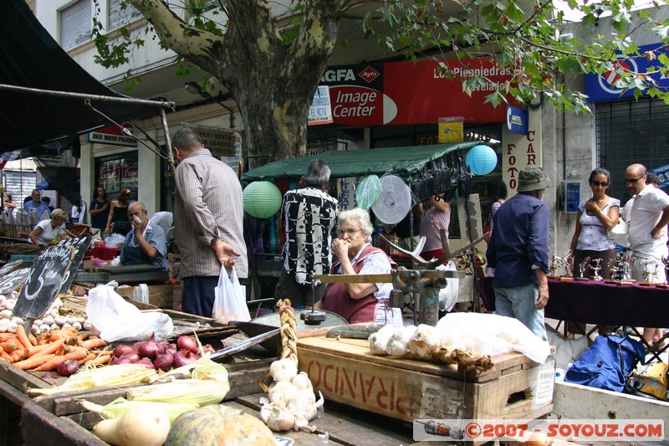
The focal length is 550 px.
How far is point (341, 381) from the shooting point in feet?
6.95

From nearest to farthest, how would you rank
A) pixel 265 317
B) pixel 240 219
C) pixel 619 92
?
pixel 265 317 → pixel 240 219 → pixel 619 92

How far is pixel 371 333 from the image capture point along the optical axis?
236cm

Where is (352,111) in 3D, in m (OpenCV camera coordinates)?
(0.35, -2.16, 10.75)

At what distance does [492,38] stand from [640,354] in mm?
4778

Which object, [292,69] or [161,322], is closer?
[161,322]

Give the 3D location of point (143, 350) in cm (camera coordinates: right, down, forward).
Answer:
(-93, 62, 269)

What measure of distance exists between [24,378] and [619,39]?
265 inches

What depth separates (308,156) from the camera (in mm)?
7836

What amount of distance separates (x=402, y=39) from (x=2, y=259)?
671 cm

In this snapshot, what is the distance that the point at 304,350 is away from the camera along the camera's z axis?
231 cm

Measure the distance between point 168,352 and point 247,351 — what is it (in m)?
0.38

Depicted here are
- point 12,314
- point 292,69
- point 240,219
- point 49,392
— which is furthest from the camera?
point 292,69

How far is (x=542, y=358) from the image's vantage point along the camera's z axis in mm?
1955

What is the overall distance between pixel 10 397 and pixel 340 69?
9.38 m

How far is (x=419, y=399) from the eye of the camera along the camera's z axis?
1839 millimetres

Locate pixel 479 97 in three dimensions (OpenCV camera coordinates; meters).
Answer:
(2.53, -2.19, 9.67)

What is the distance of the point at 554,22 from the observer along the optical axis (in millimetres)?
8383

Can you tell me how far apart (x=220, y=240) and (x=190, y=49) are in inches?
163

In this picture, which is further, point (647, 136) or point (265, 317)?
point (647, 136)

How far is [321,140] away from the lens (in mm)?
12617

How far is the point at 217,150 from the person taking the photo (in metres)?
10.6

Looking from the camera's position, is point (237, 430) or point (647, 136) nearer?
point (237, 430)
